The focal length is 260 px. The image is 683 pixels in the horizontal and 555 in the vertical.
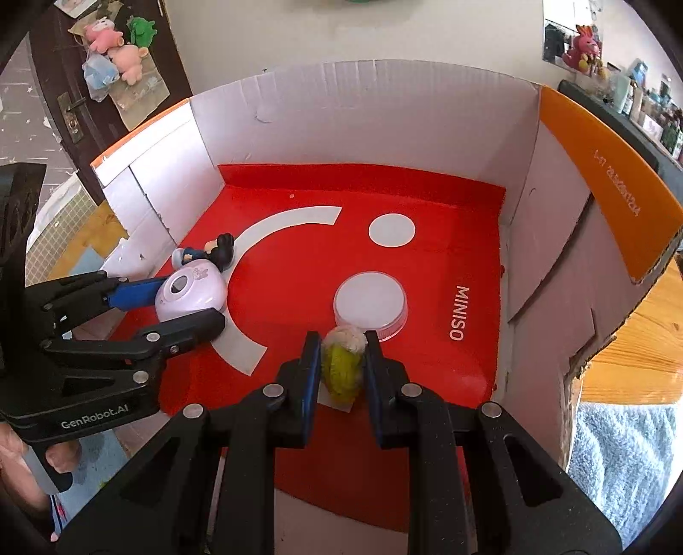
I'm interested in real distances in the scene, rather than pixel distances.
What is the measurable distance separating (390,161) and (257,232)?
0.11 metres

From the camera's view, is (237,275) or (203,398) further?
(237,275)

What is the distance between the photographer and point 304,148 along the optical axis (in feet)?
0.63

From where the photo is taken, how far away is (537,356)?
8.6 cm

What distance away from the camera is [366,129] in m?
0.16

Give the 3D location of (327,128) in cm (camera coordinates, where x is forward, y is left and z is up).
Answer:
(17.2, 0.9, 10.5)

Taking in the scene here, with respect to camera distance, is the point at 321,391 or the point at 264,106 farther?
the point at 264,106

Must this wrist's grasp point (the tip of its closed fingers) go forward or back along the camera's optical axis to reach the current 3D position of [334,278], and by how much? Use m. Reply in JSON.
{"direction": "forward", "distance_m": 0.031}

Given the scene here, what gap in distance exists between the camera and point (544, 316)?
0.296ft

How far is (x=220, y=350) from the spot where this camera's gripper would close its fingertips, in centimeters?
7.1

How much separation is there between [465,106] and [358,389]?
0.17m

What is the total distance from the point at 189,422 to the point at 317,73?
0.20 meters

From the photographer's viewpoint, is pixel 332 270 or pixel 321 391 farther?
pixel 332 270

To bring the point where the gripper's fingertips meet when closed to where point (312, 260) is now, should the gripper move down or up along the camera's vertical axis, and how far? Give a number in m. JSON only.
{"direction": "up", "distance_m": 0.044}

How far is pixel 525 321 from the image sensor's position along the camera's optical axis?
11.1 cm

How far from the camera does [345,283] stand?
0.14m

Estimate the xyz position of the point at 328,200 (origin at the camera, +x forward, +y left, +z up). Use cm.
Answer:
(20.7, 0.9, 5.8)

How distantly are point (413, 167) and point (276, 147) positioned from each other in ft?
0.37

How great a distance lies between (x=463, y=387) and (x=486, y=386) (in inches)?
0.49

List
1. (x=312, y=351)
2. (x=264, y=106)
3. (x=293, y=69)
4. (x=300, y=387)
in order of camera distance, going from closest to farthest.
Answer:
1. (x=300, y=387)
2. (x=312, y=351)
3. (x=293, y=69)
4. (x=264, y=106)

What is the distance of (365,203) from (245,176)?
0.393ft

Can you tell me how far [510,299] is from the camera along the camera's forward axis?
129 millimetres

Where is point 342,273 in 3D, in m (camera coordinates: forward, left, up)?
(0.162, -0.002, -0.001)

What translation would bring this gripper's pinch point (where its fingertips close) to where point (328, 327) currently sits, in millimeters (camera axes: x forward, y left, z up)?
(12, 7, 7)

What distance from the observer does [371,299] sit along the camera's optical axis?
13.5 centimetres

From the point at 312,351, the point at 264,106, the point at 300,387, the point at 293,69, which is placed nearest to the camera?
the point at 300,387

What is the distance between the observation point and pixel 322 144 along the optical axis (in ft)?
0.60
